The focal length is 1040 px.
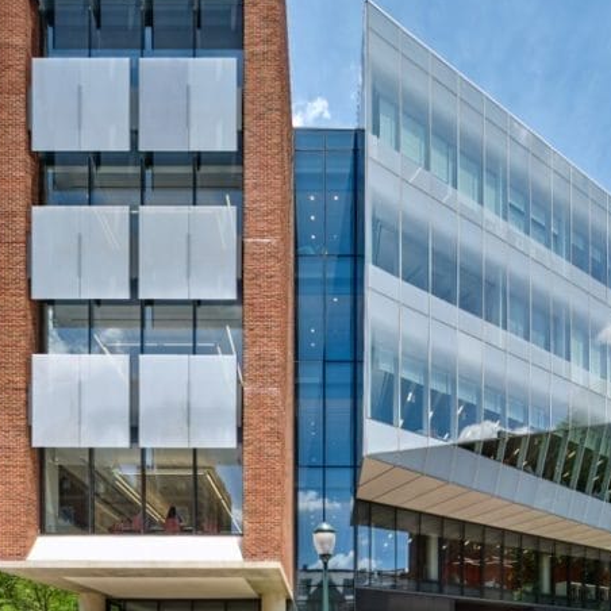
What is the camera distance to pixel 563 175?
40655mm

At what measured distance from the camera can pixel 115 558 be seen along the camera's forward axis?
87.0 feet

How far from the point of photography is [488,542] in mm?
40760

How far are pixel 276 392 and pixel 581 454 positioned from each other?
17408 millimetres

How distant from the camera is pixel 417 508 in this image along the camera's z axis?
36.7 meters

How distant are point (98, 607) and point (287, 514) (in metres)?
8.40

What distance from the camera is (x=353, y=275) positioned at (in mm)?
35127

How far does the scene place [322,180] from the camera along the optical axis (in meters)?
35.1

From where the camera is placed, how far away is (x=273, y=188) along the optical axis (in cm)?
2809

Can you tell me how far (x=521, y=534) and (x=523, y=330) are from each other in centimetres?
1016

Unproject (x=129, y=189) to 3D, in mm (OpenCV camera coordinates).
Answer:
(-4906, -3215, 29020)

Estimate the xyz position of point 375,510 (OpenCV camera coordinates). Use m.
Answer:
(2.37, 6.97, 35.16)

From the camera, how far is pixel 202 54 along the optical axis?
1157 inches

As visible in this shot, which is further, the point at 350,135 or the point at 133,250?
the point at 350,135

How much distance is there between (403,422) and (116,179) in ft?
35.8

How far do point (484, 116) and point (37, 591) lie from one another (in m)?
32.3

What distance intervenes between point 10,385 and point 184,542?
20.0 feet

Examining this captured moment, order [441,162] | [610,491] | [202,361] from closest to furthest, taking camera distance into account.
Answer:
[202,361] → [441,162] → [610,491]

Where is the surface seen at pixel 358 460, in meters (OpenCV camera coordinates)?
(1.75, 5.06, 33.83)

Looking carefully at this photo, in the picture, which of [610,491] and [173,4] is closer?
[173,4]

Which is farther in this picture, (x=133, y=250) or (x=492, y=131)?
(x=492, y=131)

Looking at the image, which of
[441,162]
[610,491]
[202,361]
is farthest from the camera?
[610,491]

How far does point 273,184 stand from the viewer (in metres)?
28.1
